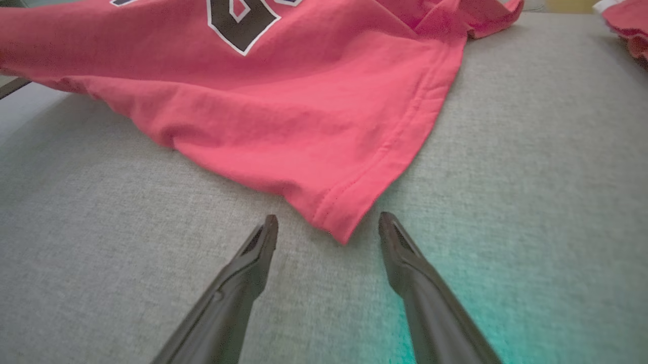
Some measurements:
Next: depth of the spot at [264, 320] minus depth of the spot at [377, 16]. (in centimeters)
-8.4 centimetres
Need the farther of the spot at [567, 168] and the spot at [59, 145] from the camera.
The spot at [59, 145]
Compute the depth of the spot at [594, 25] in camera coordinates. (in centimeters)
20.9 centimetres
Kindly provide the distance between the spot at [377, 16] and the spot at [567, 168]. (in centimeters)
15.6 centimetres
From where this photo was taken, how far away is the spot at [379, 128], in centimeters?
13.5 centimetres
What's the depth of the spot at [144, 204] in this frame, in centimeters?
13.6 centimetres
